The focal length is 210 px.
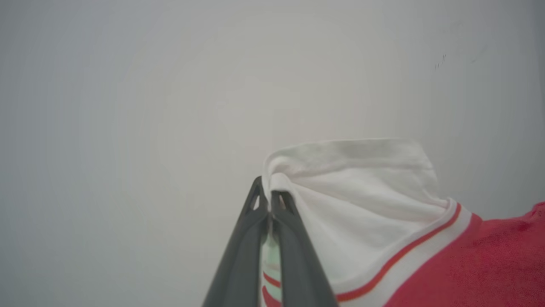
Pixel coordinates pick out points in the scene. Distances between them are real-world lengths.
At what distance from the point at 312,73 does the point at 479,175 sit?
1.160 feet

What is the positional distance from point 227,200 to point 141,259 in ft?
0.61

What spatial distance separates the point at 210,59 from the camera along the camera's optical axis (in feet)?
1.17

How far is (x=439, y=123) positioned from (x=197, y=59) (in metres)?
0.43

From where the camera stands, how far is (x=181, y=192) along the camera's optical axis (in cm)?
36.9

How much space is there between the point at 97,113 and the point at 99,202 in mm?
158

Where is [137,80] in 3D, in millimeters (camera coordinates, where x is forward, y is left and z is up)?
(357, 232, 114)

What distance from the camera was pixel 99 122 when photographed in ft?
1.17

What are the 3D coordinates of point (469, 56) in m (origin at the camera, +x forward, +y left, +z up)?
(0.357, -0.355, 0.162)

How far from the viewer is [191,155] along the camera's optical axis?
1.204ft

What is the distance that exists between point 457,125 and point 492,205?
0.18 meters

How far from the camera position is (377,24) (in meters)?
0.36

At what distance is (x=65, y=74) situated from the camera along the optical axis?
1.163 feet

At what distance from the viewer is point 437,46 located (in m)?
0.36

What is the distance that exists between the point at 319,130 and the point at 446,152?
22.6 cm

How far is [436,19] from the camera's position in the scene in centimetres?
36.0

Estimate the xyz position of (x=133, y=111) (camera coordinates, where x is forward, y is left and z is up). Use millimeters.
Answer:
(358, 238, 61)

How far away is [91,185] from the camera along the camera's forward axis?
0.36 meters
